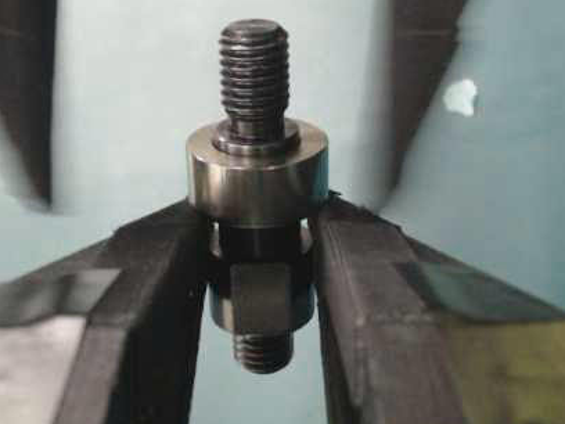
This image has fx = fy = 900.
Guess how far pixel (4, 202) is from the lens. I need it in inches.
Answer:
About 11.5 in
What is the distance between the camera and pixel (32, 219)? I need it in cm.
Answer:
About 28.6 cm
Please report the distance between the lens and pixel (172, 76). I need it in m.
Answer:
About 0.318 m
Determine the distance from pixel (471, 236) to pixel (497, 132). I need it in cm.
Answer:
About 4.1 cm
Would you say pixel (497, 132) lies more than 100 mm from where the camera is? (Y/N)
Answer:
Y
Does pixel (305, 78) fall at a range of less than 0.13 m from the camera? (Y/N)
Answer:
N
